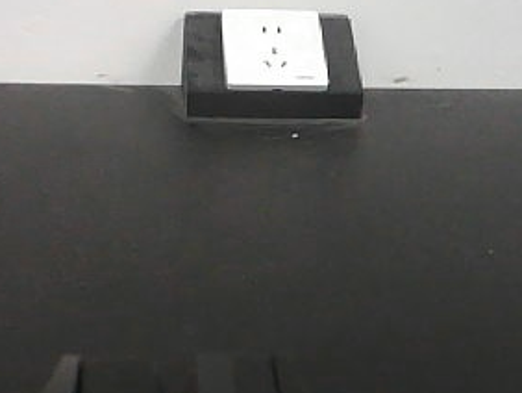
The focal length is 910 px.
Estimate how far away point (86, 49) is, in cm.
81.1
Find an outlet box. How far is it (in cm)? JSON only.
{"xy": [274, 50], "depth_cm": 76.2}
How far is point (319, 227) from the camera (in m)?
0.57
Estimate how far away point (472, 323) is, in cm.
47.1
